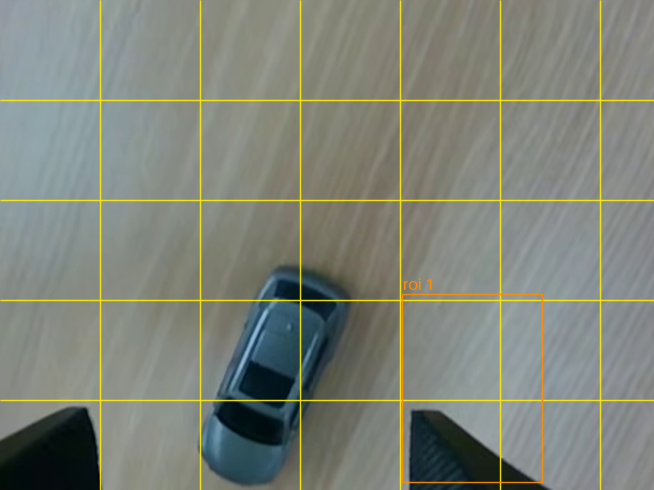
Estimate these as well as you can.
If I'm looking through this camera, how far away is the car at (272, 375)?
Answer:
approximately 155 millimetres
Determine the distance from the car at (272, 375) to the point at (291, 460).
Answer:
approximately 39 millimetres
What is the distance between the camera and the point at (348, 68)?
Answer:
approximately 160 millimetres
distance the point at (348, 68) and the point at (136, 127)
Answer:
approximately 63 millimetres
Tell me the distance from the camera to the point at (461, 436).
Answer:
approximately 100 millimetres
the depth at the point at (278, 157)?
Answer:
approximately 164 millimetres
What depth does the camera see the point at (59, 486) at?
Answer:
approximately 94 millimetres
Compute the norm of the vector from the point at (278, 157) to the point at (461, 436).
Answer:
approximately 95 millimetres
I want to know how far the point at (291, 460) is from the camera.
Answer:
approximately 176 millimetres
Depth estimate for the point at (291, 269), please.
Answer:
approximately 165 millimetres
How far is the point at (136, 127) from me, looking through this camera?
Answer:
approximately 164 millimetres
